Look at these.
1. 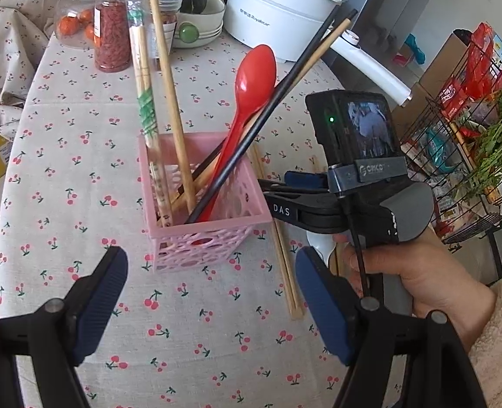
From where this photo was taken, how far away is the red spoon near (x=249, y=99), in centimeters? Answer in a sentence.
It's roughly 16.0 centimetres from the lens.

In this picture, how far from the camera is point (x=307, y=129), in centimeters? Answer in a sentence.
It's 40.1 centimetres away.

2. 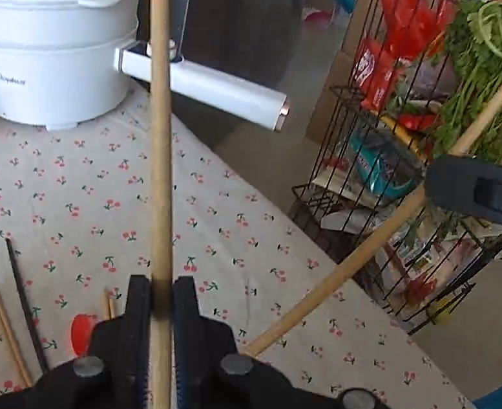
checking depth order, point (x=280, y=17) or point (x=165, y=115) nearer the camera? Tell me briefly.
point (x=165, y=115)

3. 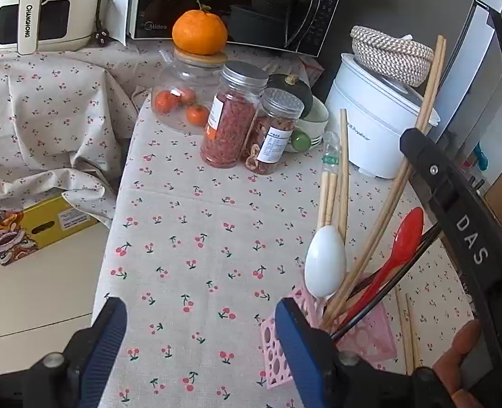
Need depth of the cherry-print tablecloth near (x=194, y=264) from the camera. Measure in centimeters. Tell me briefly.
29.2 centimetres.

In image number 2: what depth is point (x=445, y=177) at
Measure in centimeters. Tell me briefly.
Estimated at 12.9 centimetres.

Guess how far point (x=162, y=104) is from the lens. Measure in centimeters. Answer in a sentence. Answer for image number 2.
Its depth is about 12.7 centimetres.

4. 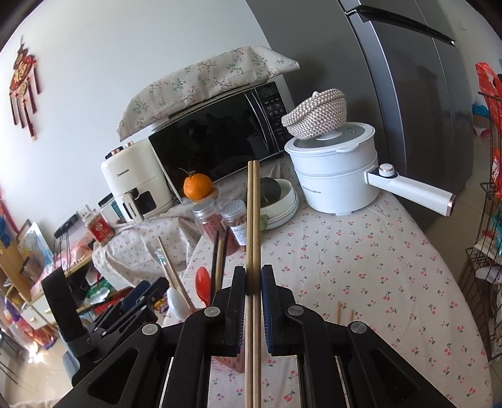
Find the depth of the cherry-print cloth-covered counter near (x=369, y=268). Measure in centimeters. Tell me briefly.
Estimated at 31.4 centimetres.

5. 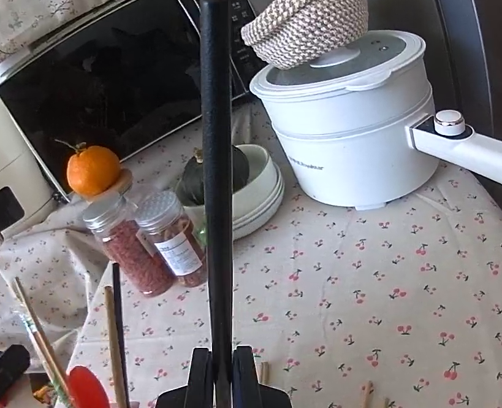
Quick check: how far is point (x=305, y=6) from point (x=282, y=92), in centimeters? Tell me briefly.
approx 10.7 centimetres

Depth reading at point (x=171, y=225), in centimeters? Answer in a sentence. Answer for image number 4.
Its depth is about 67.5 centimetres.

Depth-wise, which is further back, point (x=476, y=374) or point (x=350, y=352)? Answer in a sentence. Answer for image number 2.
Point (x=476, y=374) is more distant.

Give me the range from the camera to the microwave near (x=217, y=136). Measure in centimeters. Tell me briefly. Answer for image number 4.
61.4 centimetres from the camera.

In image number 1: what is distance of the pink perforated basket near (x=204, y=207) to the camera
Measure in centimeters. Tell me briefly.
19.2 centimetres.

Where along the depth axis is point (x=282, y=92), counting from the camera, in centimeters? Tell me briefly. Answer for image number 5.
41.1 centimetres, roughly.

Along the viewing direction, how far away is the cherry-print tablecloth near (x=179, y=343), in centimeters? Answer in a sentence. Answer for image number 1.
I'd estimate 19.8 centimetres.

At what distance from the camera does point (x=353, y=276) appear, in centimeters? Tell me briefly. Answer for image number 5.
39.9 centimetres or so.

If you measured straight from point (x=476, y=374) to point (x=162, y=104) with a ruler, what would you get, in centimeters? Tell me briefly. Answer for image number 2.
roughly 95.5 centimetres

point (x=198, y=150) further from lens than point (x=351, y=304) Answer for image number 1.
yep

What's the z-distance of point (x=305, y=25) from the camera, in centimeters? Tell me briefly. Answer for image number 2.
About 224.5 centimetres from the camera.

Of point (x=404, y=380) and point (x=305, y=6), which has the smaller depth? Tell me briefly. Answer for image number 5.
Point (x=404, y=380).

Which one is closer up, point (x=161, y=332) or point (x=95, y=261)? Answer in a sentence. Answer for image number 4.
Point (x=161, y=332) is nearer the lens.

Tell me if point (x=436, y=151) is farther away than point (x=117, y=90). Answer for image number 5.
nope

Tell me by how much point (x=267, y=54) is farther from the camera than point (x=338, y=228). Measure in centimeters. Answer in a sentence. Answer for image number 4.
My estimate is 7.5 centimetres.

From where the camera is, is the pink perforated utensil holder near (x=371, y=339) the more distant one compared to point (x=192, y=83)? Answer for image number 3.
nope

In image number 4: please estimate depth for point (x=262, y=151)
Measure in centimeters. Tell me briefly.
Looks like 66.9 centimetres.

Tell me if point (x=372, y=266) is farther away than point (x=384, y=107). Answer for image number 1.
nope

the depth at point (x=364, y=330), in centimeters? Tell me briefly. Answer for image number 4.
5.6 centimetres or so.

